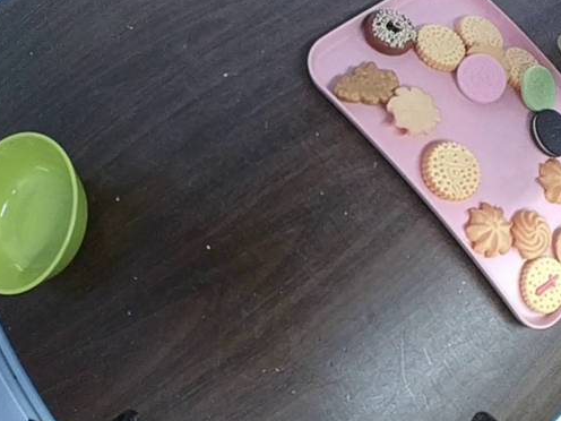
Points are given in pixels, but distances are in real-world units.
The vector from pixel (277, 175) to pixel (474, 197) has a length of 157 millimeters.
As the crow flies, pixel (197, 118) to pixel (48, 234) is 149 millimeters.
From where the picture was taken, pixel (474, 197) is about 278 millimeters away.
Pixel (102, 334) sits 254 millimeters from the camera.
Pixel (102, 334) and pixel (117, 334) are 13 millimeters apart.
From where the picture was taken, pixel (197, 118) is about 290 millimeters away.
